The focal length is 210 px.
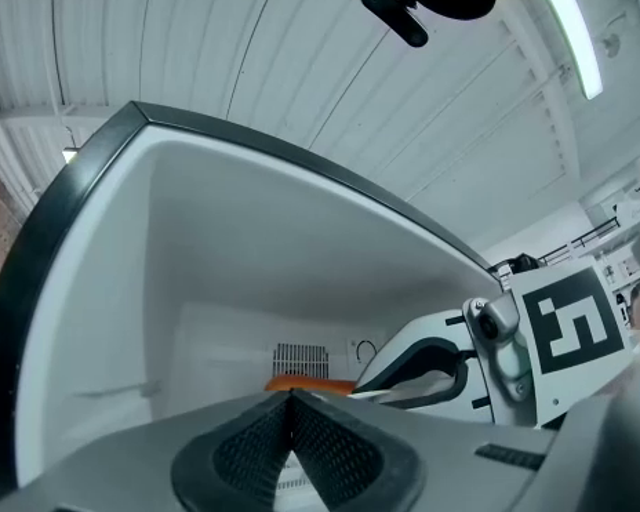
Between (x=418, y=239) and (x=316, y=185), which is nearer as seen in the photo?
(x=316, y=185)

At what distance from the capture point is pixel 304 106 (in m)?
1.497

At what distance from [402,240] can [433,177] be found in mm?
2445

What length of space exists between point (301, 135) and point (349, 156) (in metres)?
0.484

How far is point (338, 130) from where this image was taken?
1.695 metres

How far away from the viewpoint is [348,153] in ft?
6.216

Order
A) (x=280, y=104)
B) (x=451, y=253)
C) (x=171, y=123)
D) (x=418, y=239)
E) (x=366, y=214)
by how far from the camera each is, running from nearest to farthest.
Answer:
(x=171, y=123), (x=366, y=214), (x=418, y=239), (x=451, y=253), (x=280, y=104)

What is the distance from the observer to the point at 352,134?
5.691 ft

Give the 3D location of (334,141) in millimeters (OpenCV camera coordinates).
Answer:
(145, -1005, 1776)

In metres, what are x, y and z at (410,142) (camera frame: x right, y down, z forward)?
(0.836, -1.042, 1.810)

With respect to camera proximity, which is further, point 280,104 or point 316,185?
point 280,104

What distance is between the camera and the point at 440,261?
0.625 ft

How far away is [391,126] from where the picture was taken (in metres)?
1.677

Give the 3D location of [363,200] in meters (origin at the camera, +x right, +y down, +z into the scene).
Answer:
(0.028, -0.035, 0.134)

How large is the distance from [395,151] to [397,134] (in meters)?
0.172

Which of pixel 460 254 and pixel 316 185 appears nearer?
pixel 316 185

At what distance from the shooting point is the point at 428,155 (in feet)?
6.267

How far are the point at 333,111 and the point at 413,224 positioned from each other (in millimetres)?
1788

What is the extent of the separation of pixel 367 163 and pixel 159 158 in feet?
7.075

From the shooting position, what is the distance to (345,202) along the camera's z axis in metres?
0.129

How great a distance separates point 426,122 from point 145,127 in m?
2.149

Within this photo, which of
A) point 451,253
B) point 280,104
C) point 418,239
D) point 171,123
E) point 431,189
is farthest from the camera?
point 431,189

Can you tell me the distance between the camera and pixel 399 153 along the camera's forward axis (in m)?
1.908
